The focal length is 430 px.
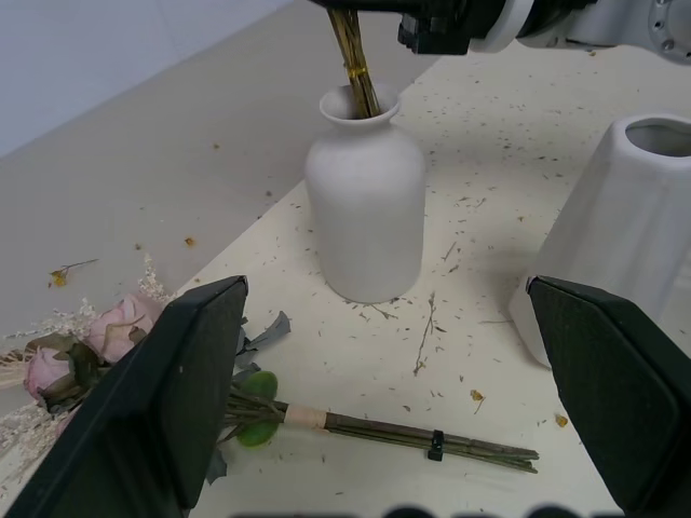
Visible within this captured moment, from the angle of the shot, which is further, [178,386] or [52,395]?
[52,395]

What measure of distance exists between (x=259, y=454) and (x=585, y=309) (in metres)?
0.217

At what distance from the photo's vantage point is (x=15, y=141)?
536 mm

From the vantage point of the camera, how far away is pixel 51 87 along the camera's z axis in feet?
1.790

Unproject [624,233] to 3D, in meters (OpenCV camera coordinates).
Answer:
(0.119, -0.012, 0.179)

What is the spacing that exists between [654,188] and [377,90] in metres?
0.143

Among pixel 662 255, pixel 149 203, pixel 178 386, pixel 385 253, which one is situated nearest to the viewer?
pixel 178 386

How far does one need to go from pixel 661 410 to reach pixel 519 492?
18.7 cm

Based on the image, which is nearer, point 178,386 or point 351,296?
point 178,386

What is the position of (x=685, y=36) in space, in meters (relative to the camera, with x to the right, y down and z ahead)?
(0.167, -0.112, 0.206)

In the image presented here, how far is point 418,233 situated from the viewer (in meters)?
0.277

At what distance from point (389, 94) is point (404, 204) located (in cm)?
6.2

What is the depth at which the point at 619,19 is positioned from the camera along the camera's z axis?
21.5 centimetres

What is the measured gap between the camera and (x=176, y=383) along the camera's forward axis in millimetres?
65

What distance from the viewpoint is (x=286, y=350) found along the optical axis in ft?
0.949

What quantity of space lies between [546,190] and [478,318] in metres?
0.150

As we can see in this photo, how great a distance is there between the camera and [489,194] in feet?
1.201

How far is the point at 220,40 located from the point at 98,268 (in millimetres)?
526

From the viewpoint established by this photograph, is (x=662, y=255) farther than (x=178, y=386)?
Yes

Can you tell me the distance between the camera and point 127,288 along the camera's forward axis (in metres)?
0.344

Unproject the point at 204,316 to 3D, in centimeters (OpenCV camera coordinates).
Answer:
(-2.6, 1.0, 7.7)

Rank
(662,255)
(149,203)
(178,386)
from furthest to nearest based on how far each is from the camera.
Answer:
(149,203) → (662,255) → (178,386)

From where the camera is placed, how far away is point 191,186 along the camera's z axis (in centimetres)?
43.2
